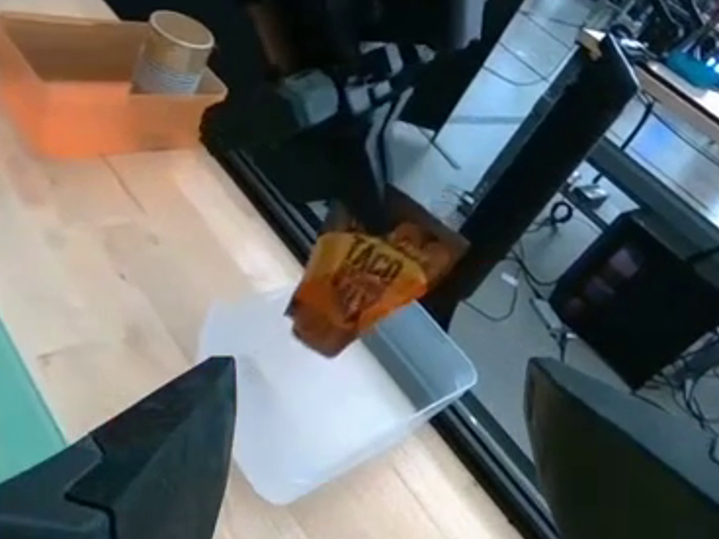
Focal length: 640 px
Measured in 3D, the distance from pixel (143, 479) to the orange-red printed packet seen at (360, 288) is 12 in.
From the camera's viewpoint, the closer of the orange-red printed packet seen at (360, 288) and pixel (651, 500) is pixel (651, 500).
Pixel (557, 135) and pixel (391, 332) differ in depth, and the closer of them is pixel (391, 332).
